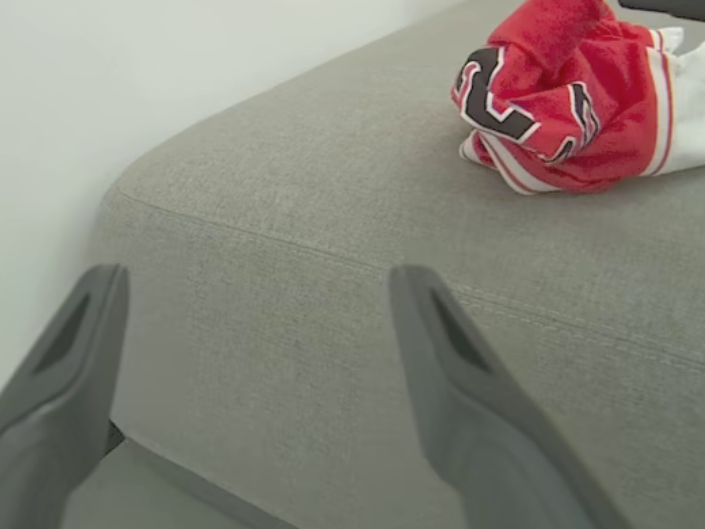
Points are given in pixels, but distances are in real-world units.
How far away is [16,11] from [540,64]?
36.9cm

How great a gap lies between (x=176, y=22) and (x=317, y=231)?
0.31 meters

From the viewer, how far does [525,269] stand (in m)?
0.38

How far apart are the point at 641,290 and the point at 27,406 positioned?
1.122ft

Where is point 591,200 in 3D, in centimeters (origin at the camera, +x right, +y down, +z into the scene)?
(14.0, -3.8, 40.9)

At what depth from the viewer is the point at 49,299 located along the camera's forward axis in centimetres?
57.4

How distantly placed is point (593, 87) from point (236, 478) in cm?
36.3

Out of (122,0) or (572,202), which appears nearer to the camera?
(572,202)

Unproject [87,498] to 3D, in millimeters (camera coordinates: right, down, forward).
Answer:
(-265, 236, 667)

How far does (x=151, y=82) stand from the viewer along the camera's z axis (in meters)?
0.59

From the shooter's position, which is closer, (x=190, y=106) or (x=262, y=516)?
(x=262, y=516)

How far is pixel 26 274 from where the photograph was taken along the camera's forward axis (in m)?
0.54

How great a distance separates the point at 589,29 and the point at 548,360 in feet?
0.60

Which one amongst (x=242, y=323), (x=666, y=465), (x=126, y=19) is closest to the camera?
(x=666, y=465)

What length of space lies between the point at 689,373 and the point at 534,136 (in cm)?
13.5

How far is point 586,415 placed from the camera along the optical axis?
0.36 meters

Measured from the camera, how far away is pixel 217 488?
0.55 m

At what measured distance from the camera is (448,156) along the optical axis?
0.46 metres

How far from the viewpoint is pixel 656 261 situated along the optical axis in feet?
1.22

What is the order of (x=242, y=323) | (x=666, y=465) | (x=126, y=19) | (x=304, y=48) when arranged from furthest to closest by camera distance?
1. (x=304, y=48)
2. (x=126, y=19)
3. (x=242, y=323)
4. (x=666, y=465)

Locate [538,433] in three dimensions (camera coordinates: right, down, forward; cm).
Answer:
(2.0, 1.9, 7.9)

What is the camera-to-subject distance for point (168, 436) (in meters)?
0.53

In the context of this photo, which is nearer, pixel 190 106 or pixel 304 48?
pixel 190 106
